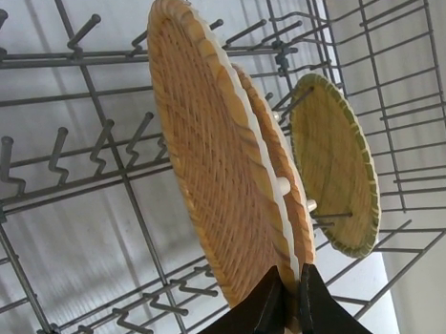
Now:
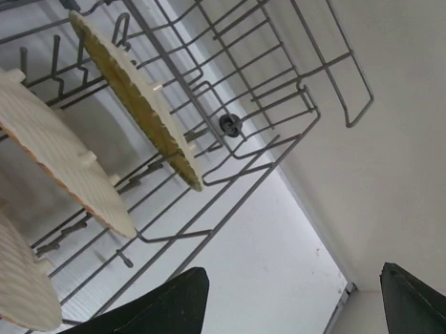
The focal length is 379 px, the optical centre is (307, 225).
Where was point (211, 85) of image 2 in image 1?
hidden
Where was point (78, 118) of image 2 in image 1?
hidden
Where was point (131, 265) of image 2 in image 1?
hidden
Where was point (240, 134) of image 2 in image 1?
hidden
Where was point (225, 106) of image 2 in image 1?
hidden
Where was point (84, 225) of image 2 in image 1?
hidden
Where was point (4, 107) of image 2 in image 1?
[286, 147]
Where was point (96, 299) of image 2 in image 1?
hidden
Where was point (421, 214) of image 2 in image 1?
out of view
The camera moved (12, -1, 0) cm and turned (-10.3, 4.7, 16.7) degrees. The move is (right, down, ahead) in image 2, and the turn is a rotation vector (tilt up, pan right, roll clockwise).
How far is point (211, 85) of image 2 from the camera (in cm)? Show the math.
Same point in image 1: hidden, so can't triangulate
Depth by eye ~ 50.4 cm
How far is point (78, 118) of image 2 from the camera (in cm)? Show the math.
Same point in image 1: hidden, so can't triangulate
Depth by eye ~ 40.0 cm
